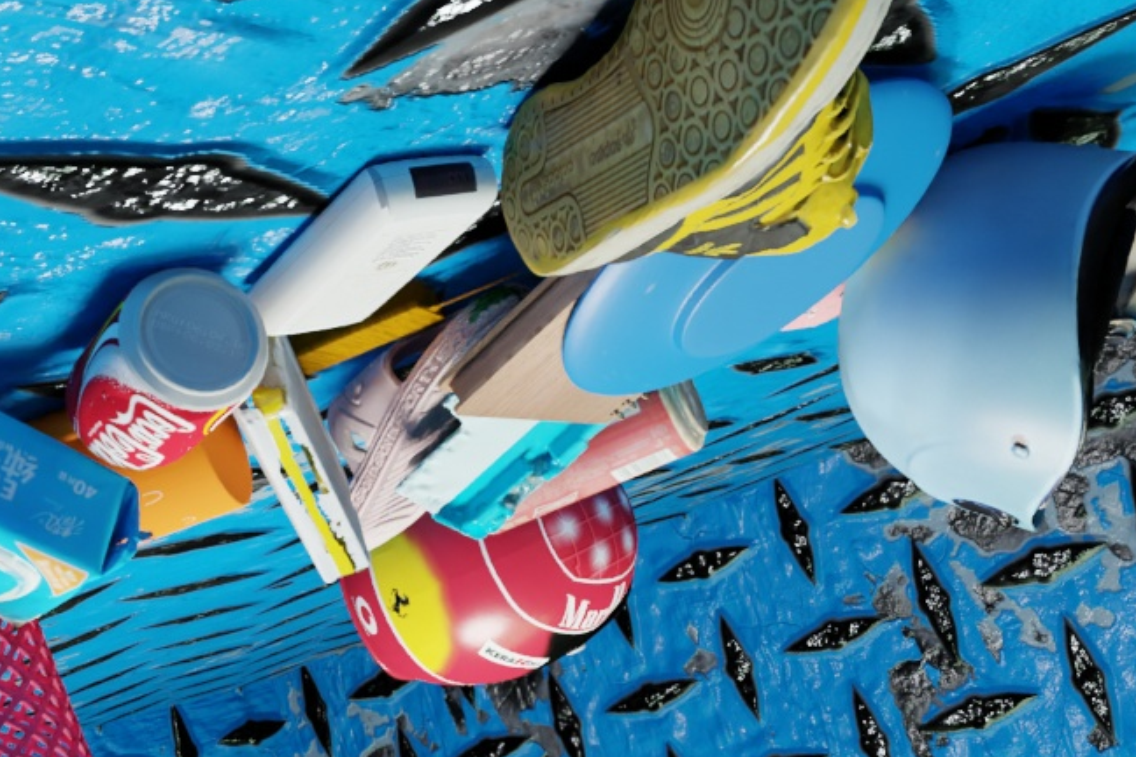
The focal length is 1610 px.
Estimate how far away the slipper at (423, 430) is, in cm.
92.2
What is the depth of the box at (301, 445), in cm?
81.9
